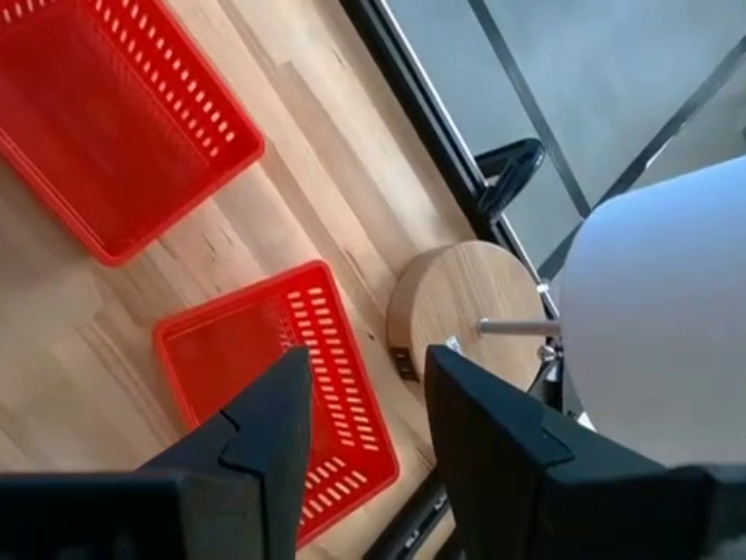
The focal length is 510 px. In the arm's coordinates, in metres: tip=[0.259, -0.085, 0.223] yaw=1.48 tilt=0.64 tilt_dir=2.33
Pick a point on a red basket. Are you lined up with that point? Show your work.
Red basket: pixel (80, 78)
Where the gripper would land if lowered straight down: (175, 346)
Error right in the image ~ -0.064 m
Error up in the image ~ 0.161 m
Image right, in the arm's axes = (cos(yaw), sin(yaw)) = (cos(1.48), sin(1.48)) = (0.091, 0.996)
Image up, in the arm's axes = (-sin(yaw), cos(yaw)) = (-0.996, 0.091)
Move = error right * image right + error up * image up = -0.064 * (0.091, 0.996) + 0.161 * (-0.996, 0.091) = (-0.166, -0.049) m
Target = tip + move = (0.259, -0.085) + (-0.166, -0.049) = (0.093, -0.134) m
Distance to move = sqrt((-0.166)**2 + (-0.049)**2) = 0.173 m
Lined up (within 0.02 m)? 0.173 >= 0.02, so no
